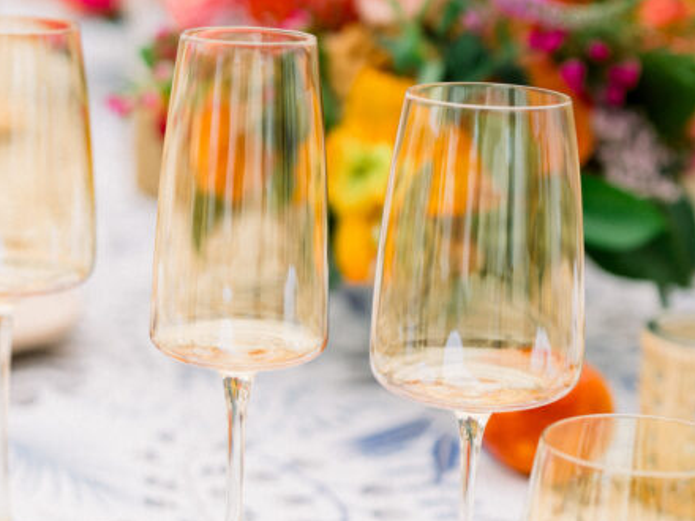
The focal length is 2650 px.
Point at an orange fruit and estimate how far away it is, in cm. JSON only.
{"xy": [537, 420], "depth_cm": 116.7}
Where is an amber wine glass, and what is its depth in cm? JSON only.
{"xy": [239, 283], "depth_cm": 96.9}
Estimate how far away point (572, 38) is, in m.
1.296
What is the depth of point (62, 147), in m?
1.067
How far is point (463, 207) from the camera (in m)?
0.930
